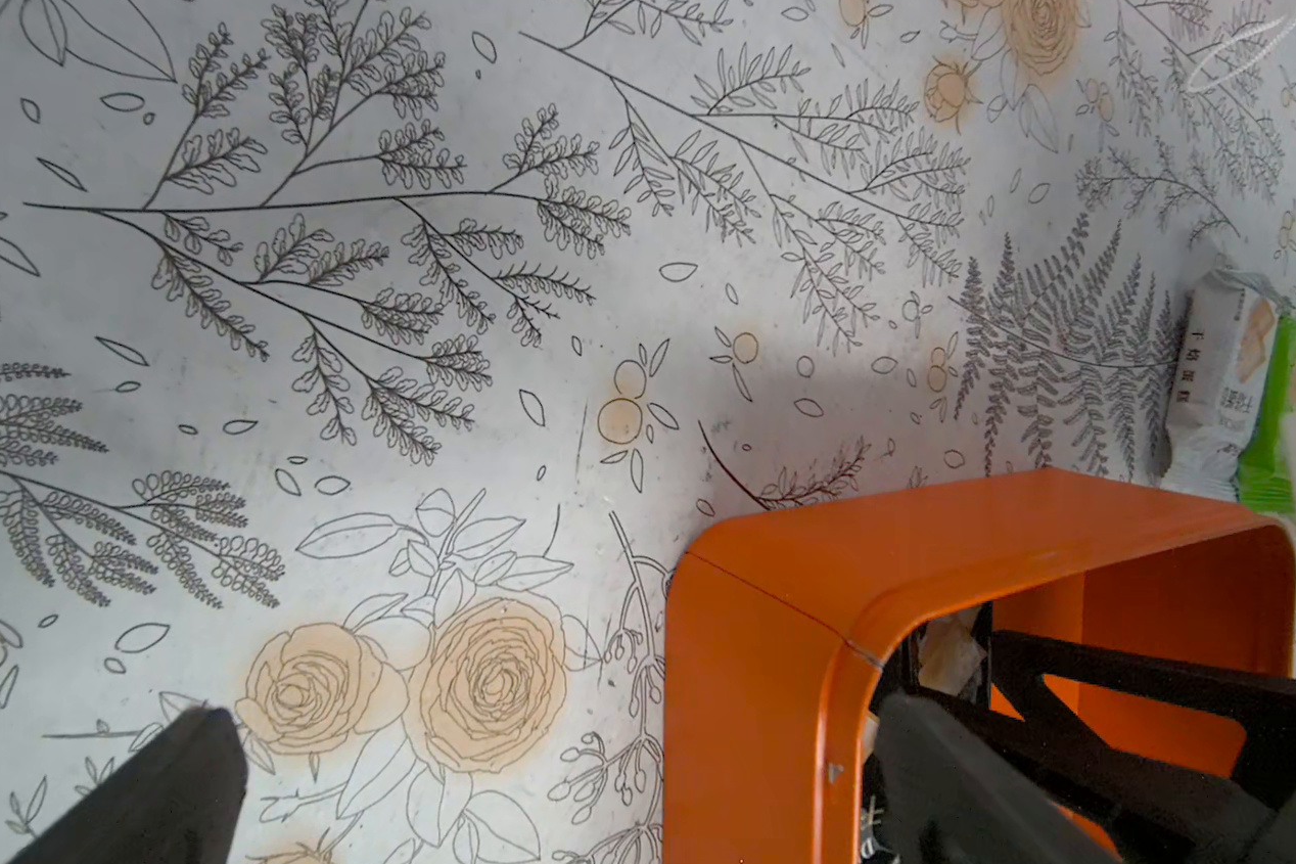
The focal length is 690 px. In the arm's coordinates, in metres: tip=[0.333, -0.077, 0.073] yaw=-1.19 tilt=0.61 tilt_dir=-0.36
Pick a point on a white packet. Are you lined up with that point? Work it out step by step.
White packet: pixel (1232, 307)
Spot straight below the gripper: (422, 578)
Error right in the image ≈ 0.314 m
Error up in the image ≈ 0.058 m
Image right, in the arm's axes = (cos(yaw), sin(yaw)) = (cos(-1.19), sin(-1.19)) = (0.372, -0.928)
Image up, in the arm's axes = (-sin(yaw), cos(yaw)) = (0.928, 0.372)
Move = error right × image right + error up × image up = 0.314 × (0.372, -0.928) + 0.058 × (0.928, 0.372) = (0.171, -0.270) m
Goal = tip + move = (0.333, -0.077) + (0.171, -0.270) = (0.504, -0.347) m
Length of the move = √(0.171² + (-0.270)²) = 0.320 m
Lined up (within 0.02 m)? 0.320 ≥ 0.02, so no
